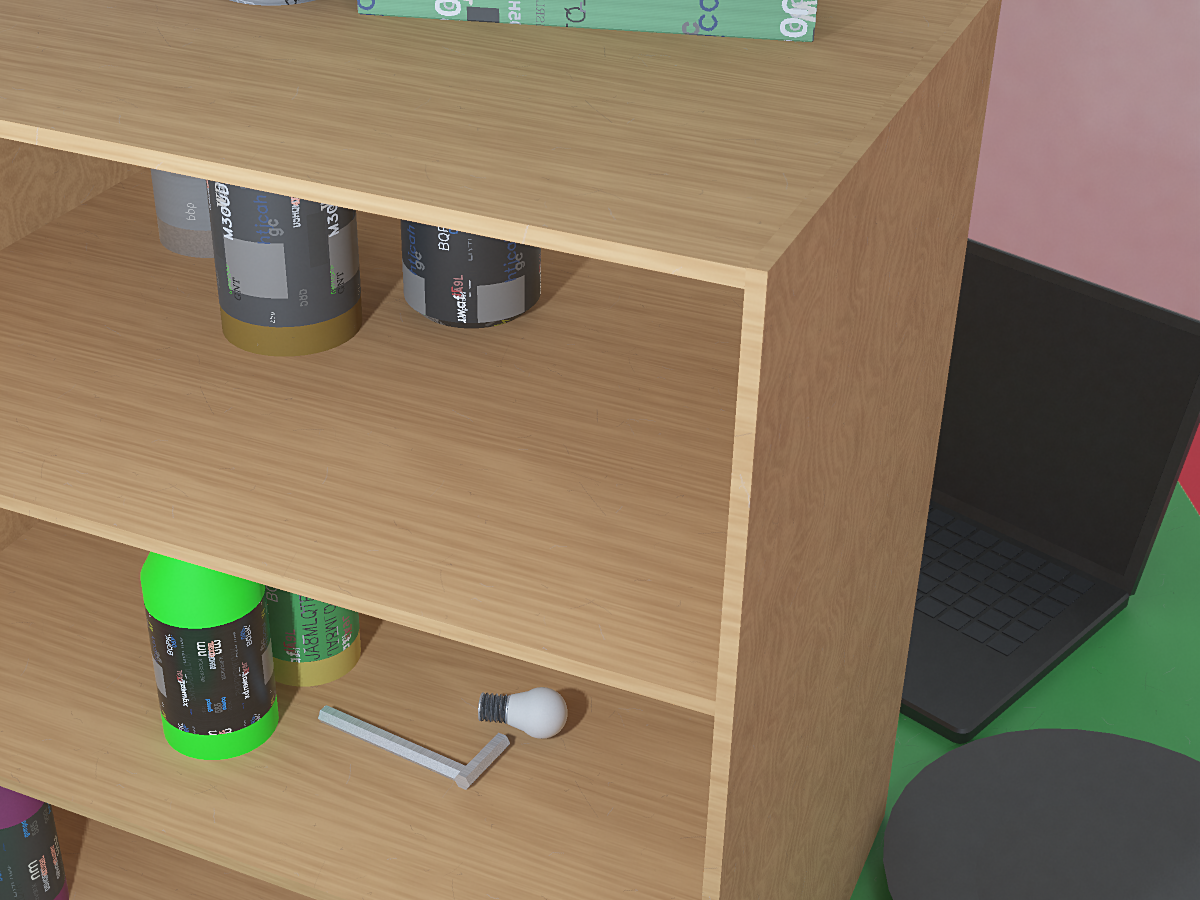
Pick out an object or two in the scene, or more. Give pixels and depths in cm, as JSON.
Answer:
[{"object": "bottle", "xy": [210, 658], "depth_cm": 75.0}, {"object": "hex key", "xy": [415, 750], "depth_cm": 77.7}]

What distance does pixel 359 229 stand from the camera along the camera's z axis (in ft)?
2.93

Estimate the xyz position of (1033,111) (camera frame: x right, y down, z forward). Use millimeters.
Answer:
(811, -634, 3196)

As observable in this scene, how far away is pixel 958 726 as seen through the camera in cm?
104.5

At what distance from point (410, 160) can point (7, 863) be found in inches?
19.68

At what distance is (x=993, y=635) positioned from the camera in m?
1.12

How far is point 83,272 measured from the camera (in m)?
0.84

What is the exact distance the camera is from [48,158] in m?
0.88

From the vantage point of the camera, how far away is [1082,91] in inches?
123.43

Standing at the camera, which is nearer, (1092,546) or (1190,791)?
(1190,791)

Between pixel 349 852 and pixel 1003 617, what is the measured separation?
557 mm

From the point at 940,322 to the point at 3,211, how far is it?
0.47m

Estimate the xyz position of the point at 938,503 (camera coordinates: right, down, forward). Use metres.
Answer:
(0.249, 0.039, 1.256)

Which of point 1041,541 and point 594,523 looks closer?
point 594,523

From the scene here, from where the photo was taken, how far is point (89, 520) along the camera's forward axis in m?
0.66

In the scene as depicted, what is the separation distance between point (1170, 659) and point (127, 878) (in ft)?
2.19

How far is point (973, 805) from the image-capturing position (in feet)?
3.25

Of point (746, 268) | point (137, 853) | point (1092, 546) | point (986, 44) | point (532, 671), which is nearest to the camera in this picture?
point (746, 268)
